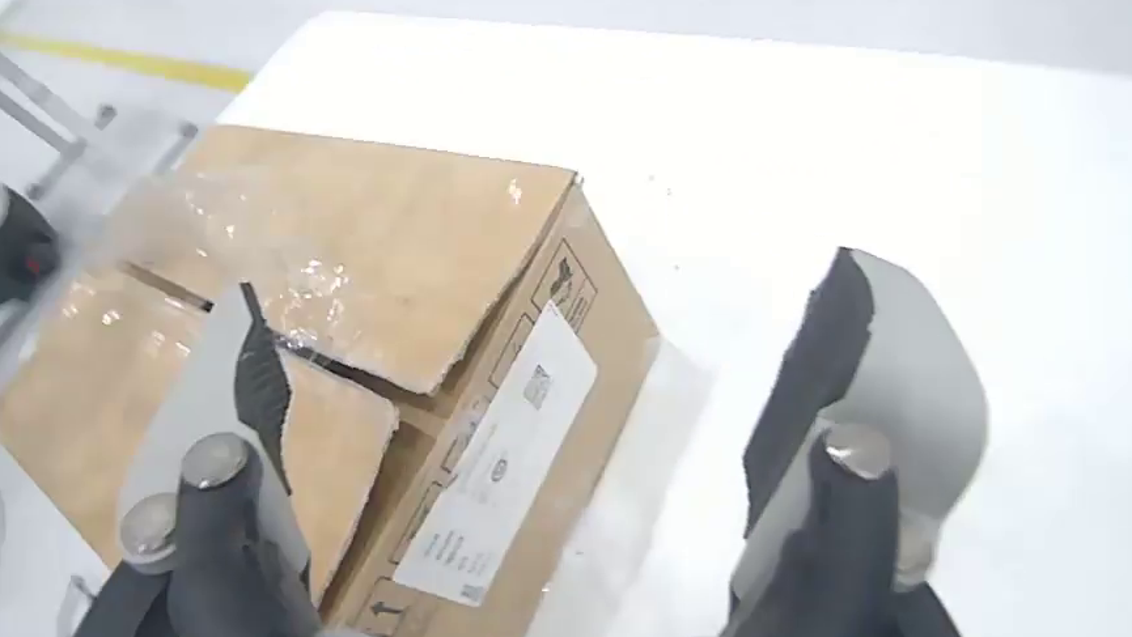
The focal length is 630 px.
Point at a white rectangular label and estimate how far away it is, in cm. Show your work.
Pixel: (496, 457)
Edge pixels: (434, 594), (579, 339)
Size in pixels = √((579 − 434)² + (594 − 339)²) = 293 px
Actual size ≈ 13.2 cm
Distance from the camera = focal length × actual size ÷ size in pixels = 630 × 13.2 ÷ 293 = 28.4 cm
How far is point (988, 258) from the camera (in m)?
0.341
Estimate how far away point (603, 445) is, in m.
0.366
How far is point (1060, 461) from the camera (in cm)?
28.1
